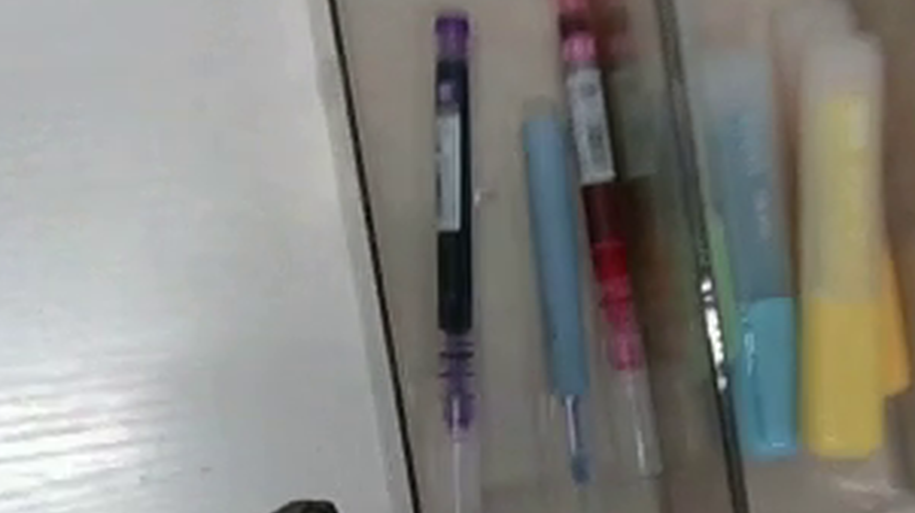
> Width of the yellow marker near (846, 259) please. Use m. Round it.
Just about 0.02 m.
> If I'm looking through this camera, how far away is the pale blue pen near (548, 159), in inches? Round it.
Depth: 13 in.
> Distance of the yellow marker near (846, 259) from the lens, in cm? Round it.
33 cm or so.
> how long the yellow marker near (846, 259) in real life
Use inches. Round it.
That's around 5 in.
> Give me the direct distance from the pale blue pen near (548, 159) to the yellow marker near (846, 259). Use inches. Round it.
Straight line: 3 in.
